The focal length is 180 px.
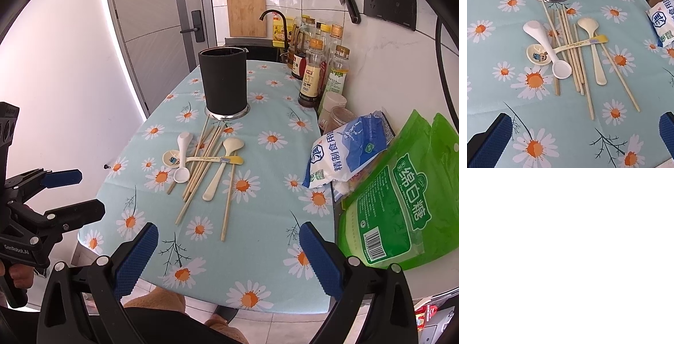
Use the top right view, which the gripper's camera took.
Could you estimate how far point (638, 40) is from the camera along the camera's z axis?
1.156ft

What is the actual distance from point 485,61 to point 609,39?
0.772ft

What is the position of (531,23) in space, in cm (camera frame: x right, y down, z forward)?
(-7.3, -11.0, 31.7)

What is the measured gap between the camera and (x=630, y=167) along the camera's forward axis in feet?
0.77

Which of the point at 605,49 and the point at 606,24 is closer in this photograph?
the point at 605,49

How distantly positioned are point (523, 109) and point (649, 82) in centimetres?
22.0

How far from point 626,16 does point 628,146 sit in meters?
0.29

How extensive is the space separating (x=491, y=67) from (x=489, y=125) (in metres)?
0.10

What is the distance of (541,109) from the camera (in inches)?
10.39

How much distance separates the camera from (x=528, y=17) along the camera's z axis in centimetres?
34.7

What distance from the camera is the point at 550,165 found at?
22.8 centimetres

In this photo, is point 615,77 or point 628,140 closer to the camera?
point 628,140

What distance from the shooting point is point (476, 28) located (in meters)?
0.32

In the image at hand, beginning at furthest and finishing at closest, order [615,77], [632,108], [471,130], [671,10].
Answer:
[671,10] > [615,77] > [632,108] > [471,130]

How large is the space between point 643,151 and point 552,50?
0.22 metres

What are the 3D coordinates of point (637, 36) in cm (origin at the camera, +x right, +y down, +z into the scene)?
(14.2, -9.9, 35.9)

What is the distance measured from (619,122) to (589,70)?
3.95 inches

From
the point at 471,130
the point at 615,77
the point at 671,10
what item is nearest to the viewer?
the point at 471,130

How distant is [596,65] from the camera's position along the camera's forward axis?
0.31 meters

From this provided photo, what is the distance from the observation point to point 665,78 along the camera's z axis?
12.41 inches

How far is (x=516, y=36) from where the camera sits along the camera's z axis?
0.32m

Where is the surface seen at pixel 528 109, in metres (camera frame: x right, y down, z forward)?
(-0.061, 0.038, 0.261)

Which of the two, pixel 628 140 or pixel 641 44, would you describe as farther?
pixel 641 44
